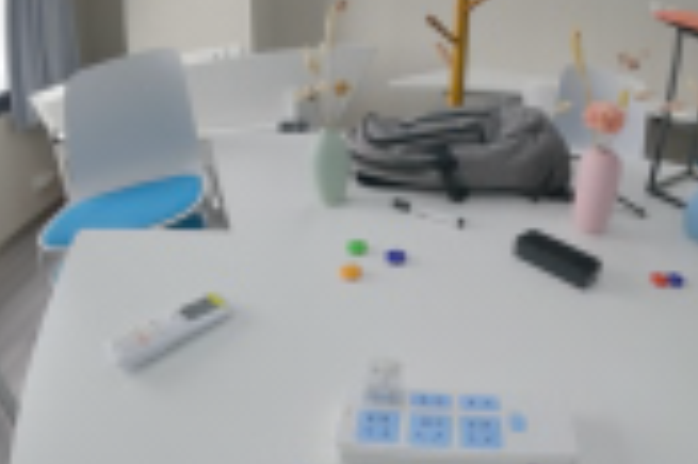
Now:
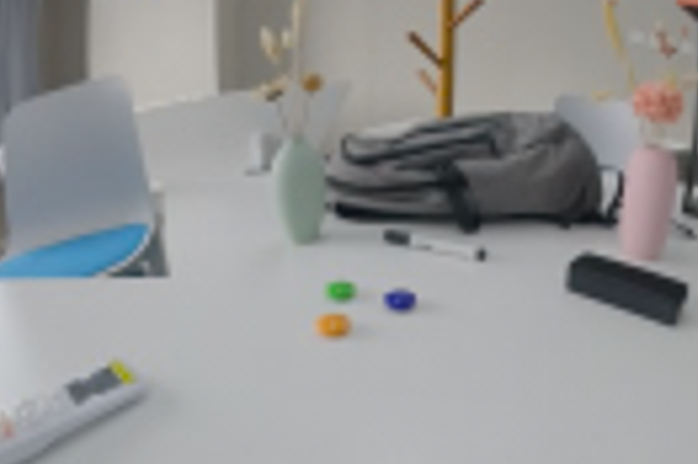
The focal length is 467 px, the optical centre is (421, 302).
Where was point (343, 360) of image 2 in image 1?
[358, 297]
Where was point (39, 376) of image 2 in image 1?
[149, 304]
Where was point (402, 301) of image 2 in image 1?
[398, 257]
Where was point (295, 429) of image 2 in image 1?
[325, 334]
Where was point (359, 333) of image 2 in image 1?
[368, 278]
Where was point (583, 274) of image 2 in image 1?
[526, 245]
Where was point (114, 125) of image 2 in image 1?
[168, 92]
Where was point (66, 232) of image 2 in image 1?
[125, 181]
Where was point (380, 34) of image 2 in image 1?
out of view
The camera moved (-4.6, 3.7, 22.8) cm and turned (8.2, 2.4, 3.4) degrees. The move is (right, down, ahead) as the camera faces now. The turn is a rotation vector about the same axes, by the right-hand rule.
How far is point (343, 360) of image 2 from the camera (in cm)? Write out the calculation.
In image 1: (358, 297)
Lens distortion: small
With the camera's turn undone = (358, 297) rotated by (-8.2, -2.4, -3.4) degrees = (339, 369)
Parallax in y = 369 - 360 = 9 px, too small to triangulate
Depth by eye ≈ 37.5 cm
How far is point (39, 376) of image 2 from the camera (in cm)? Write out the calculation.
In image 1: (149, 304)
Lens distortion: too large to triangulate
Depth by eye ≈ 31.6 cm
